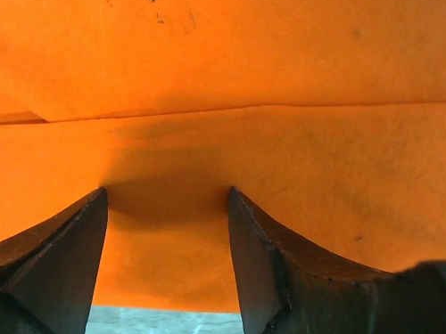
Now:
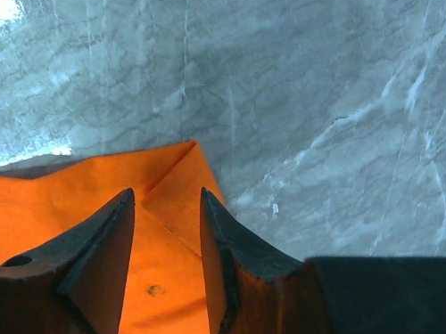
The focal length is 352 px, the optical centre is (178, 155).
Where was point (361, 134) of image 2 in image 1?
out of view
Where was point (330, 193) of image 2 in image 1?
out of view
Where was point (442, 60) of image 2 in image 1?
out of view
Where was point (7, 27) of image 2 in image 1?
out of view
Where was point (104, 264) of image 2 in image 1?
on the gripper
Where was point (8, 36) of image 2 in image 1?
out of view
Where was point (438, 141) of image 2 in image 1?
out of view
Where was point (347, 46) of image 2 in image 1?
out of view
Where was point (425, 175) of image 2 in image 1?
out of view
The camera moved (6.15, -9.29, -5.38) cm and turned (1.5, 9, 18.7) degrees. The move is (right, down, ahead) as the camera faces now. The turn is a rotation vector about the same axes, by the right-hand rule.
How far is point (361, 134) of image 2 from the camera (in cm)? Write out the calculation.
Same point in image 1: out of view, so can't triangulate
Estimated depth ≈ 18.0 cm
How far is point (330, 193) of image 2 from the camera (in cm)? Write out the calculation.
Same point in image 1: out of view, so can't triangulate
Estimated depth ≈ 19.2 cm
